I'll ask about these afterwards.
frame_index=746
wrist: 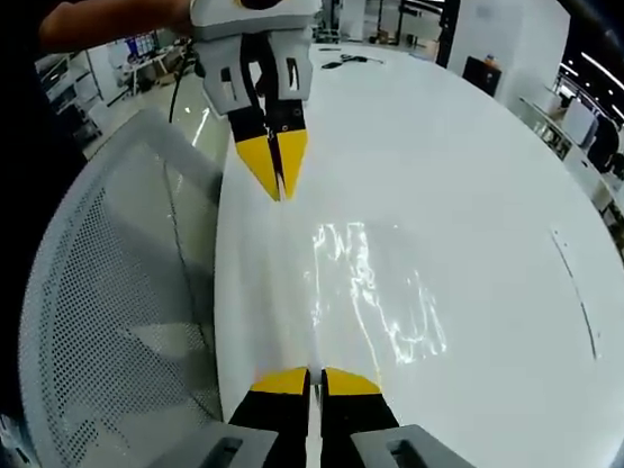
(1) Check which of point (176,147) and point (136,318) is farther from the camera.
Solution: Point (176,147)
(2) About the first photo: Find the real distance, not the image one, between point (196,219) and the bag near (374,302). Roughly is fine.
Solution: 24 centimetres
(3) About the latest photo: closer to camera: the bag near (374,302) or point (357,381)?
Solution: Point (357,381)
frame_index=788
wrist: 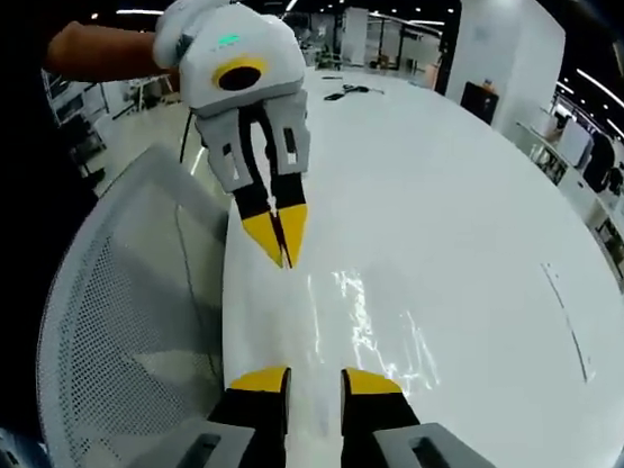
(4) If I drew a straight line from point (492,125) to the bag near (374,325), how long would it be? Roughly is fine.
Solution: 263 centimetres
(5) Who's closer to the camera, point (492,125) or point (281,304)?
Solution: Point (281,304)
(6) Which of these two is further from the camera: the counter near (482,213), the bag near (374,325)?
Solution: The counter
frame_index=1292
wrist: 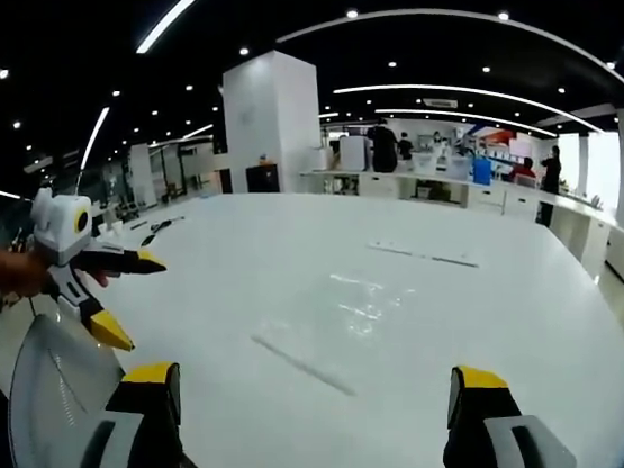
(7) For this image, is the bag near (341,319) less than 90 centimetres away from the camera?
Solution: Yes
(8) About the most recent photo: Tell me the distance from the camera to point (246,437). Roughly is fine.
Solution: 17 centimetres
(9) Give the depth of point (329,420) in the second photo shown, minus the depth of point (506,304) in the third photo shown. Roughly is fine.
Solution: -14 centimetres
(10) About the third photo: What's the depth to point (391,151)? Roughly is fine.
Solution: 245 centimetres
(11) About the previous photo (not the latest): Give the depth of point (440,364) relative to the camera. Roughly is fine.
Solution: 21 centimetres
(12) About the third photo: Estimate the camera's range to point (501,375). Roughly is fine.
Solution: 19 centimetres
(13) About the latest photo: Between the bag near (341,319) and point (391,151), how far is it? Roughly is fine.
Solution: 250 centimetres
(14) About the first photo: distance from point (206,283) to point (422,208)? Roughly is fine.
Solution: 29 centimetres
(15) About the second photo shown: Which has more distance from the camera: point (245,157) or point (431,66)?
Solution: Point (431,66)
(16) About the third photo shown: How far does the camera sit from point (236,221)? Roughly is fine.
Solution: 96 centimetres
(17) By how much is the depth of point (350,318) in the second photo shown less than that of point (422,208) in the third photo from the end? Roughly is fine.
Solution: 5 centimetres
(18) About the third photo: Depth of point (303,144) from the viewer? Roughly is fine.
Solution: 292 centimetres
